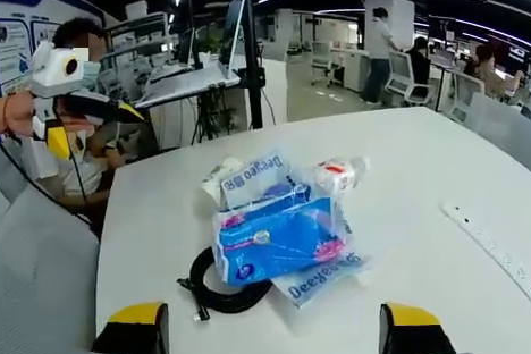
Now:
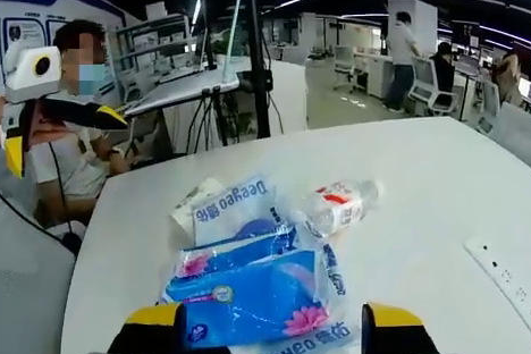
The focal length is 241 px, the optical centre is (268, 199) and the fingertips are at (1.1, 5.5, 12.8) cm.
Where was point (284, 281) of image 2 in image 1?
[308, 223]
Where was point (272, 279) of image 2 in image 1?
[300, 222]
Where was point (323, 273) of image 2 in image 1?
[336, 215]
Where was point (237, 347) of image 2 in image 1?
[278, 278]
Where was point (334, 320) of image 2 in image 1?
[347, 251]
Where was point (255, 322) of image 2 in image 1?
[291, 254]
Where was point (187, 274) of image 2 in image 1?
[229, 226]
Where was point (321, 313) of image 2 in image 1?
[339, 244]
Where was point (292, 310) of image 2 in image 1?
[316, 244]
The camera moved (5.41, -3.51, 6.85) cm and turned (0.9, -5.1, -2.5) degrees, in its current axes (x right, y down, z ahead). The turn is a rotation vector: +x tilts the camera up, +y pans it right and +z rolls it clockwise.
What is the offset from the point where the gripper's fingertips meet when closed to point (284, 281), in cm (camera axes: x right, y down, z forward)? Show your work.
Same point in image 1: (308, 223)
Lens distortion: too large to triangulate
Depth ≈ 19.1 cm
Right of the camera ≈ 1.3 cm
Down from the camera ≈ 6.9 cm
From the fingertips = (right, down, depth) - fingertips = (1.3, 6.9, 19.1) - (1.1, 5.5, 12.8) = (0.2, 1.4, 6.3) cm
Between the fingers? no
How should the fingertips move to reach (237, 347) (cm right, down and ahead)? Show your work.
Same point in image 1: (278, 278)
Lens distortion: too large to triangulate
Depth ≈ 17.1 cm
Right of the camera ≈ -2.6 cm
Down from the camera ≈ 12.4 cm
From the fingertips = (right, down, depth) - fingertips = (-2.6, 12.4, 17.1) - (1.1, 5.5, 12.8) = (-3.7, 6.9, 4.3) cm
Between the fingers? no
